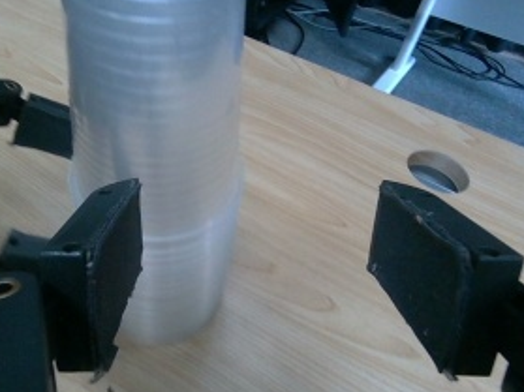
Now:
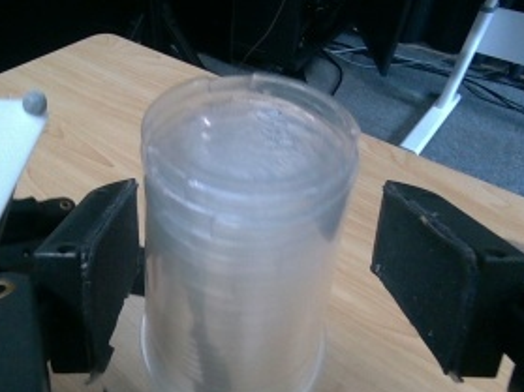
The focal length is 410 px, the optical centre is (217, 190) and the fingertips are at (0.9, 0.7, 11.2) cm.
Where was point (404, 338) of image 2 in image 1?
[334, 229]
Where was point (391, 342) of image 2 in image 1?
[322, 231]
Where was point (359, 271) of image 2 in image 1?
[300, 176]
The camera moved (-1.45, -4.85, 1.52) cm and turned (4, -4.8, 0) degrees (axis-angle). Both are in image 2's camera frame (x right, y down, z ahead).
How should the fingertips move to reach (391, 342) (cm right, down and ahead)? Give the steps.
Match in image 1: (322, 231)
Lens distortion: small
With the camera's turn undone = (322, 231) rotated by (-4, 4.8, 0) degrees = (361, 262)
Disparity in y = 262 - 342 = -80 px
Pixels from centre = 262 - 190 = 72 px
Depth = (focal length · move down - pixels from centre · move ahead) / disparity = (410 · (-4.85) - 72 · 1.52) / (-80) = (-1988.5 - 109.44) / (-80) = -2097.94 / (-80) = 26.2 cm
Right of the camera = (x - centre x) · depth / focal length = (391 - 217) · 26.2 / 410 = 11.1 cm
Down from the camera = (y - centre y) · depth / focal length = (342 - 190) · 26.2 / 410 = 9.7 cm
Offset = (right, down, depth) - fingertips = (11.1, 9.7, 26.2) - (0.9, 0.7, 11.2) = (10.2, 9.0, 15.0) cm
Between the fingers? no
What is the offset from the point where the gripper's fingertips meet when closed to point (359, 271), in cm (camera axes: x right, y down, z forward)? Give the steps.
Match in image 1: (300, 176)
Lens distortion: small
With the camera's turn undone = (300, 176) rotated by (-4, 4.8, 0) degrees = (336, 205)
Disparity in y = 205 - 271 = -66 px
Pixels from centre = 205 - 190 = 15 px
Depth = (focal length · move down - pixels from centre · move ahead) / disparity = (410 · (-4.85) - 15 · 1.52) / (-66) = (-1988.5 - 22.8) / (-66) = -2011.3 / (-66) = 30.5 cm
Right of the camera = (x - centre x) · depth / focal length = (359 - 217) · 30.5 / 410 = 10.6 cm
Down from the camera = (y - centre y) · depth / focal length = (271 - 190) · 30.5 / 410 = 6.0 cm
Offset = (right, down, depth) - fingertips = (10.6, 6.0, 30.5) - (0.9, 0.7, 11.2) = (9.7, 5.3, 19.3) cm
Between the fingers? no
